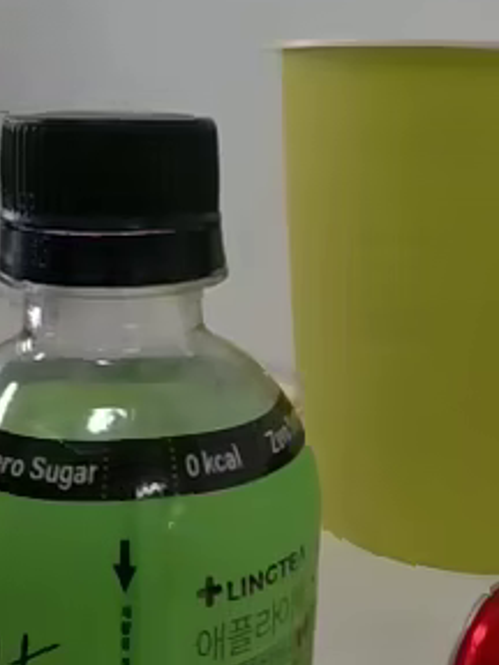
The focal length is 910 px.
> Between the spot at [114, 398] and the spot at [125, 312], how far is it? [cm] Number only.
1.2
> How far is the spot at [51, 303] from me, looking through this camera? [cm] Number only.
12.1
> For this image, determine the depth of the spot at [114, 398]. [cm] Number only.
11.9
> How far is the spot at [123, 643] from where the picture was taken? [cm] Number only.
11.4
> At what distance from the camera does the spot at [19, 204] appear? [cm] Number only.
12.0
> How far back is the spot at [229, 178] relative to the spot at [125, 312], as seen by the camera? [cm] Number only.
57.8
